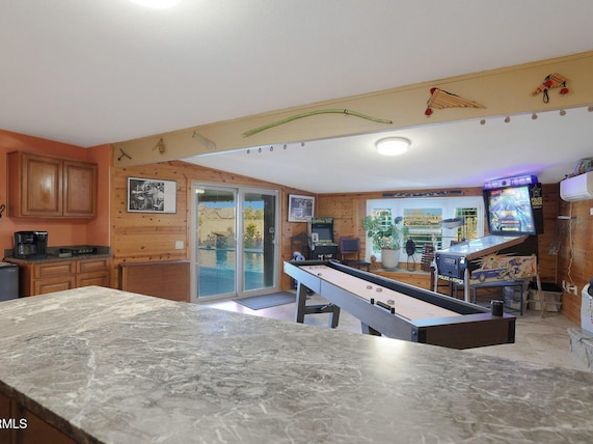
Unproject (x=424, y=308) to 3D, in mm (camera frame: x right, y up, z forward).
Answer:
(927, -633, 2418)

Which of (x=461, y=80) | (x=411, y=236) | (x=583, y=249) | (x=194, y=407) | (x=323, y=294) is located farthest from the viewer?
(x=411, y=236)

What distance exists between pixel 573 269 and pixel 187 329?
18.0 feet

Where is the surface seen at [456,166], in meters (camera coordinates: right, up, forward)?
(2.14, 0.75, 4.48)

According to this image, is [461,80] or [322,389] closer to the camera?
[322,389]

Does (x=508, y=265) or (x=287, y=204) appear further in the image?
(x=287, y=204)

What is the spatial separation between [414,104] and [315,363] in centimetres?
202

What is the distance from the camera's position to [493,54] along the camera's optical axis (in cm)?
192

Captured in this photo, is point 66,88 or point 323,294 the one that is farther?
point 323,294

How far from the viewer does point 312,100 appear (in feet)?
8.54

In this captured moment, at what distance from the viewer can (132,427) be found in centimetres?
62

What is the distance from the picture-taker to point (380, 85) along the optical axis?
2.33 meters

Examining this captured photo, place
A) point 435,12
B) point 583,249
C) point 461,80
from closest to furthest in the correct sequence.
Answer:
point 435,12
point 461,80
point 583,249

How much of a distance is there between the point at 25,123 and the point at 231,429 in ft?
13.1

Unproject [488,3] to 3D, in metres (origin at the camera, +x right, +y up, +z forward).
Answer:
(0.85, 0.97, 1.48)

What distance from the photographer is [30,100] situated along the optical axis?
8.62ft

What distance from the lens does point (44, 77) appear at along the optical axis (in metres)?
2.22

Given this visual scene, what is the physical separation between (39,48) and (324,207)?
18.5 ft

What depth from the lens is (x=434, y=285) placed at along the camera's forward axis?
5187 mm

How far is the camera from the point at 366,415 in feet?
2.22

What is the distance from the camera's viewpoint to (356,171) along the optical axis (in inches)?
197

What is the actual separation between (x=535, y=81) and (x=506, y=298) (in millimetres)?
4318

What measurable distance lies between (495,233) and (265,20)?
510cm
